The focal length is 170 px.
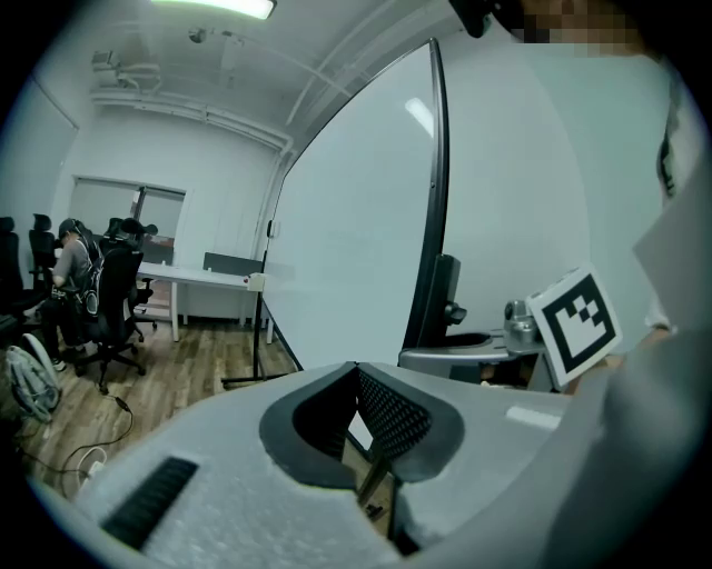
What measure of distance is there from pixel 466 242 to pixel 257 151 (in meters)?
3.120

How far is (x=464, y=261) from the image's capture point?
0.623 meters

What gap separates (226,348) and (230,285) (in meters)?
0.740

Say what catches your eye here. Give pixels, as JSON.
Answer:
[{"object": "board", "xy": [356, 223]}]

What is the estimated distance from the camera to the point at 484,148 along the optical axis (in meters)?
0.547

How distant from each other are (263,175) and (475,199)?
2.874 metres

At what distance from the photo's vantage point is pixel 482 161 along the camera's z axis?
56.2 cm

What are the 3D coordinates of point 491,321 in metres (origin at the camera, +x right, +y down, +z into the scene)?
(0.504, 0.147, 0.524)

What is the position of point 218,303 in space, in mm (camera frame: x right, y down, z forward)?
(-1996, 308, 2018)

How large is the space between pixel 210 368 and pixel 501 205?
2.337 m

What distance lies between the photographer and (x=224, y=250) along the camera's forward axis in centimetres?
202.7

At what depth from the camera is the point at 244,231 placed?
2.167 m

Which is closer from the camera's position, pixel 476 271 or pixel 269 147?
pixel 476 271

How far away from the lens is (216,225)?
74.63 inches

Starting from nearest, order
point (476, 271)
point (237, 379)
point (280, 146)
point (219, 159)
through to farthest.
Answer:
point (476, 271) → point (237, 379) → point (219, 159) → point (280, 146)

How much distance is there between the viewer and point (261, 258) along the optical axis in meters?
2.380

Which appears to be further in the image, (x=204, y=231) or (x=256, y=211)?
(x=256, y=211)

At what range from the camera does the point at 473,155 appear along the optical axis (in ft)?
1.935
